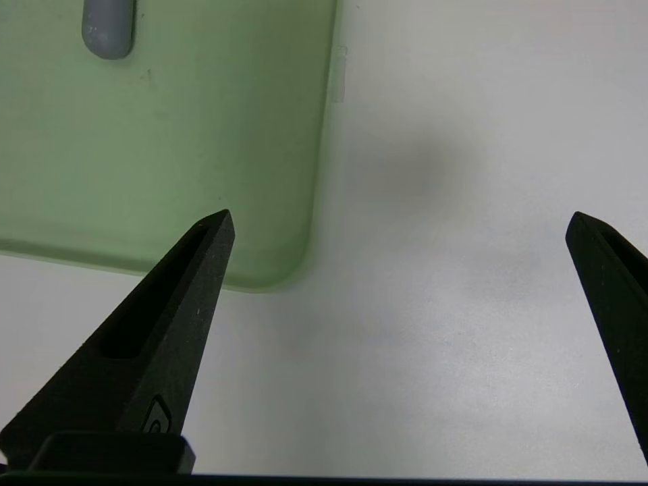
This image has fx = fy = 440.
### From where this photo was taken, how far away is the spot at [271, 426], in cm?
26.2 cm.

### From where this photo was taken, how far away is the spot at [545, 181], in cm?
23.5 cm.

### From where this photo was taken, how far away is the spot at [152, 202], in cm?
26.7 cm.

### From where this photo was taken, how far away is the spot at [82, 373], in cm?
7.7 cm.

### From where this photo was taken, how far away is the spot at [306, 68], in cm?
25.2 cm.

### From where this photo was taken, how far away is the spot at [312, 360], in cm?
25.7 cm.

